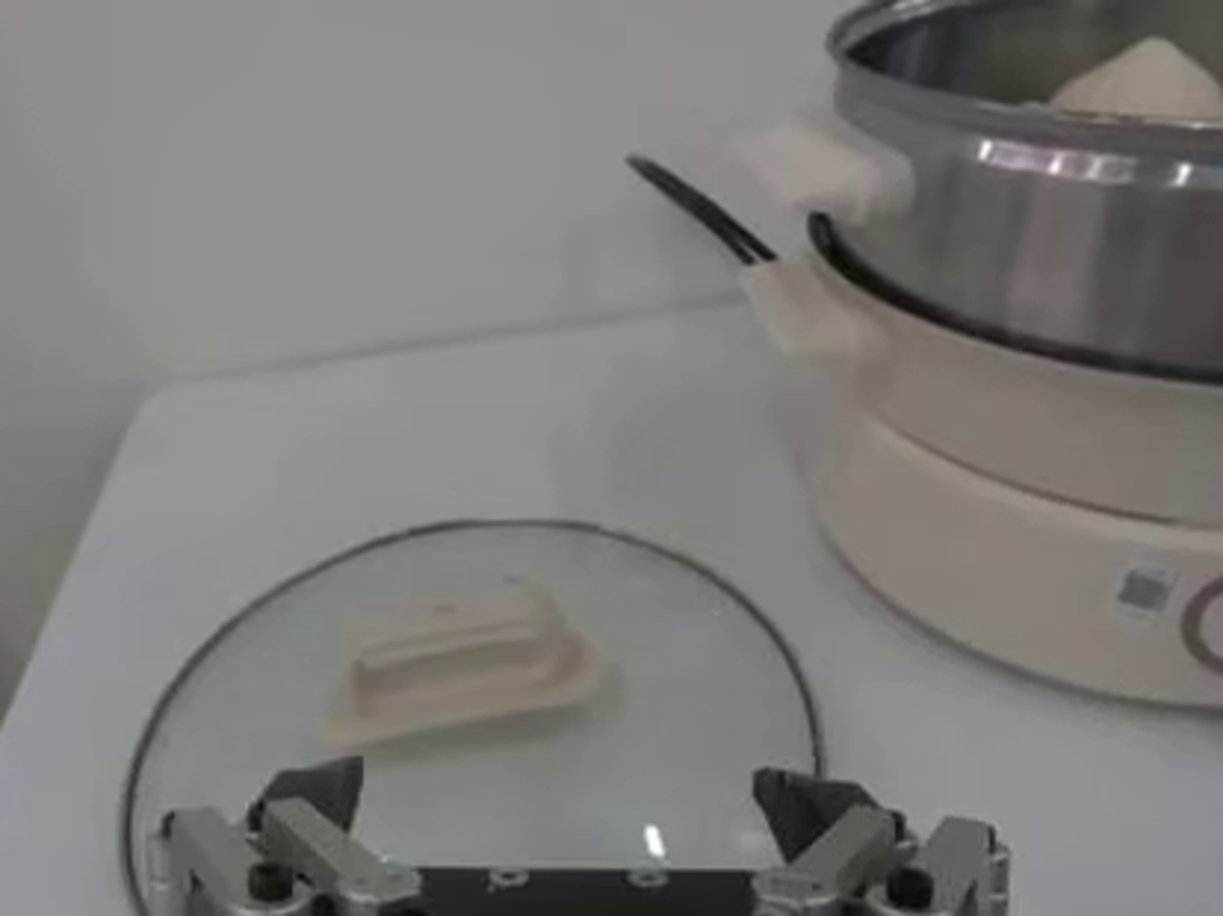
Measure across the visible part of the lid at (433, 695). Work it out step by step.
Physical size ≈ 27.5 cm
Endpoints: (166, 695), (807, 695)
Size in pixels = 807 - 166 = 641 px
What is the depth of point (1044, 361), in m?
0.313
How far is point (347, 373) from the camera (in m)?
0.662
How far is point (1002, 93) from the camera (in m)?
0.479
